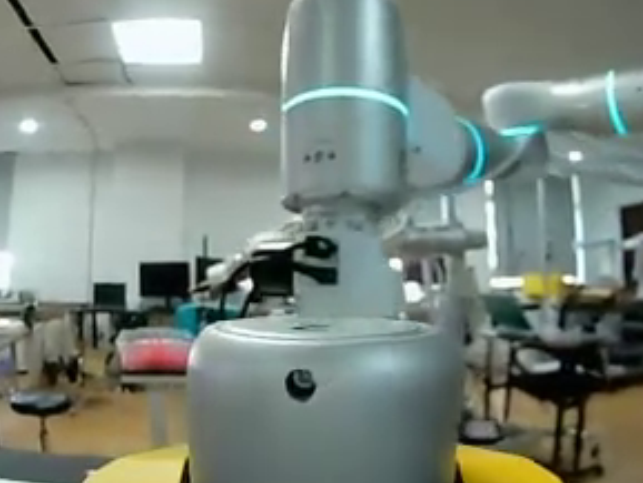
Q: i need the depth for the spot at <130, 428>
In cm, please.
A: Around 279 cm
Q: Estimate the true distance between the spot at <14, 279> and the spot at <230, 159>. In cm, please.
A: Around 255 cm
Q: The spot at <14, 279> or the spot at <21, 92>: which one is nearer the camera?
A: The spot at <21, 92>
Q: Measured from the camera, is the spot at <7, 85> farther than the spot at <107, 130>?
A: No
Q: Kindly provide the distance between the spot at <239, 1> and the spot at <7, 85>. In cm, please.
A: Around 226 cm
Q: how far apart the spot at <21, 92> and the spot at <107, 130>
In cm, please.
A: Around 106 cm
